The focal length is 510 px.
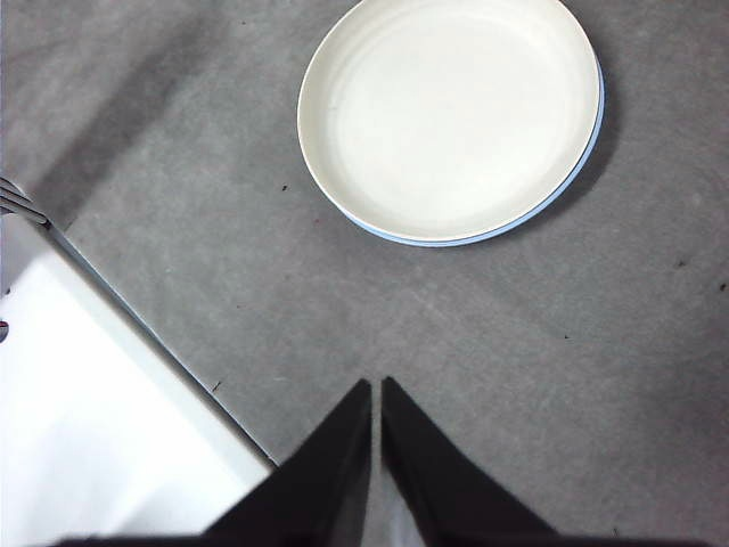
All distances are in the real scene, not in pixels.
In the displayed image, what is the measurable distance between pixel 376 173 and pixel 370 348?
0.126 metres

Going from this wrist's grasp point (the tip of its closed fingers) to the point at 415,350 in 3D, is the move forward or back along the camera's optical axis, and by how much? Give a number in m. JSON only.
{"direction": "forward", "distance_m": 0.212}

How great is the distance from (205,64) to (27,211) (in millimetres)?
211

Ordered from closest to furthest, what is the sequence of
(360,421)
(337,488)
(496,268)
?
(337,488), (360,421), (496,268)

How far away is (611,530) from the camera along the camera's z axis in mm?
275

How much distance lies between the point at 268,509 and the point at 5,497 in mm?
445

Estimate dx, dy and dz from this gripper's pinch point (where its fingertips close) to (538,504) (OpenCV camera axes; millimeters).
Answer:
(91, 100, 165)

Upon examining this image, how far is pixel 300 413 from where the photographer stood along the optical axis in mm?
345

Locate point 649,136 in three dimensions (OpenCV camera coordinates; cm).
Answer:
(17.6, -8.7, 33.0)

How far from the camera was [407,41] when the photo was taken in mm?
397

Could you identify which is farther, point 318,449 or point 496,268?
point 496,268

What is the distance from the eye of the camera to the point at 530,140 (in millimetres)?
344

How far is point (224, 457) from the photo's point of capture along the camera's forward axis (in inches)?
13.84

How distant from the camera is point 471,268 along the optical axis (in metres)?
0.340

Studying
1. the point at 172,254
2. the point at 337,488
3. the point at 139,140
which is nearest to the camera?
the point at 337,488

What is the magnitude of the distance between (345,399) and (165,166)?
1.307 ft

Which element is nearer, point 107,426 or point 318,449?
point 318,449

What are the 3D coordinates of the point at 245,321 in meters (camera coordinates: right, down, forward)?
(-0.095, 0.037, 0.379)

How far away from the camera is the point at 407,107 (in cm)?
38.4

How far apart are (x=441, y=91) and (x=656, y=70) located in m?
0.143

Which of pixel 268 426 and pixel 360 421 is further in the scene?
pixel 268 426

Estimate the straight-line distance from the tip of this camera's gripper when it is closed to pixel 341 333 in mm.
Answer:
233

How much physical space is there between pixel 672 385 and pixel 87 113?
536 millimetres

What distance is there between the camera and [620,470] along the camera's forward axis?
281 mm

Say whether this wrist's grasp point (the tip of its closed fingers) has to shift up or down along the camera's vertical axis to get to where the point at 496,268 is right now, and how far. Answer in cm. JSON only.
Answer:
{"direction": "up", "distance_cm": 3.2}

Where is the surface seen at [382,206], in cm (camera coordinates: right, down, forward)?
(0.6, -4.6, 36.1)

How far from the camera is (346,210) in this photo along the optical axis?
35.1 cm
